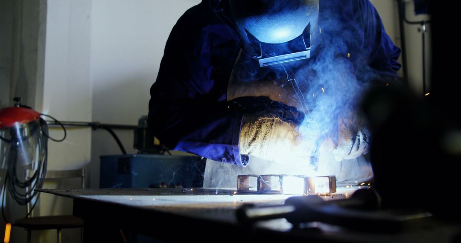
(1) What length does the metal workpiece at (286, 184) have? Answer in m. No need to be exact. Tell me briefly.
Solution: Around 0.2 metres long.
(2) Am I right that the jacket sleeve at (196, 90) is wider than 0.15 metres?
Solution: yes
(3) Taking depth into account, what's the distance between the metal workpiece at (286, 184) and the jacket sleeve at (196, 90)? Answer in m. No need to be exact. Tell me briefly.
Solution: 0.5 metres or so.
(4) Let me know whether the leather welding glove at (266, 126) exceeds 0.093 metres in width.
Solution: yes
